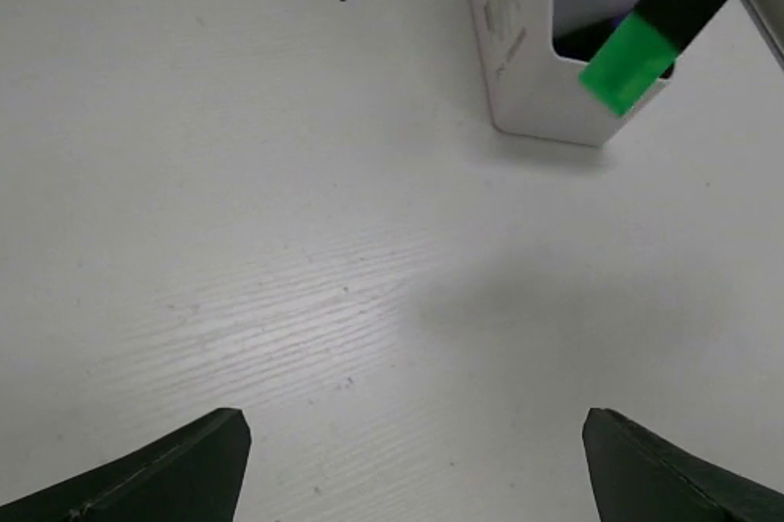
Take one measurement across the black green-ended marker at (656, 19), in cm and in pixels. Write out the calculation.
True span ≈ 2.5 cm
Opposite edges: (638, 4), (687, 46)
Apparent span = √((687 − 638)² + (46 − 4)²) = 65 px
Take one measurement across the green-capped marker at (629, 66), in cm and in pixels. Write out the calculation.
True span ≈ 2.4 cm
Opposite edges: (605, 44), (650, 85)
Apparent span = √((650 − 605)² + (85 − 44)²) = 61 px
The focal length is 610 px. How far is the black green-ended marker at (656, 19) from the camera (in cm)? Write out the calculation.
Distance from the camera = focal length × true span ÷ apparent span = 610 × 2.5 ÷ 65 = 23.5 cm
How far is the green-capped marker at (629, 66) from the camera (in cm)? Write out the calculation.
Distance from the camera = focal length × true span ÷ apparent span = 610 × 2.4 ÷ 61 = 24.0 cm
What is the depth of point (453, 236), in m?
0.365
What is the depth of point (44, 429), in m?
0.255
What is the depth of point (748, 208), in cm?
47.9
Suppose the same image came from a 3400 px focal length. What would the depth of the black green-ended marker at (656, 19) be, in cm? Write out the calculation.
Distance from the camera = focal length × true span ÷ apparent span = 3400 × 2.5 ÷ 65 = 130.8 cm
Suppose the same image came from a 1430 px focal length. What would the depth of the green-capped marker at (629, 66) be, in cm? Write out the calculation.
Distance from the camera = focal length × true span ÷ apparent span = 1430 × 2.4 ÷ 61 = 56.3 cm
